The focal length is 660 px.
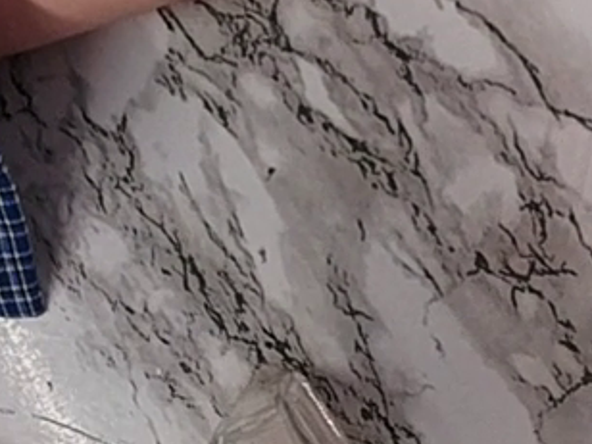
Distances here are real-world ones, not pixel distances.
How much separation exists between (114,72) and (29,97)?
0.024 metres

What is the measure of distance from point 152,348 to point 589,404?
0.357ft

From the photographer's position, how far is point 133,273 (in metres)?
0.156

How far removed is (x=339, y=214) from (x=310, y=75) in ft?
0.109

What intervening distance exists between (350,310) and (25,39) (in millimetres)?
98

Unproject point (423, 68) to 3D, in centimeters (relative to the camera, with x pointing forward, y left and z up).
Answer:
(15.2, -3.0, 3.6)

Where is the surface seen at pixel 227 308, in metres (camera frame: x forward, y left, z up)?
(0.155, 0.016, -0.020)

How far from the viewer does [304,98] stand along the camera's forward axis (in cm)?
15.3

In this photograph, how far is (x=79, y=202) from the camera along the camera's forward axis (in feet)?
0.514

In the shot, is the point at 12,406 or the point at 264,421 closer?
the point at 264,421

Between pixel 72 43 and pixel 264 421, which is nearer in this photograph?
pixel 264 421

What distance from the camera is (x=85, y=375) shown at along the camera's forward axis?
0.516 feet

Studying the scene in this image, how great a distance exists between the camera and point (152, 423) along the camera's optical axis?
0.514 feet

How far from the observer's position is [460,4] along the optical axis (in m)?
0.151

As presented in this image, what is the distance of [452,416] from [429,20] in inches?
3.75

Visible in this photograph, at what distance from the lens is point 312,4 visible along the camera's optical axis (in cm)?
15.3

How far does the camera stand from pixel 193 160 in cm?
15.5

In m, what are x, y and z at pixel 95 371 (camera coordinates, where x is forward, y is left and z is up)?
(0.157, 0.050, -0.038)

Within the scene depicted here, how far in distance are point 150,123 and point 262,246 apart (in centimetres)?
4.0

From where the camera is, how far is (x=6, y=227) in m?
0.143
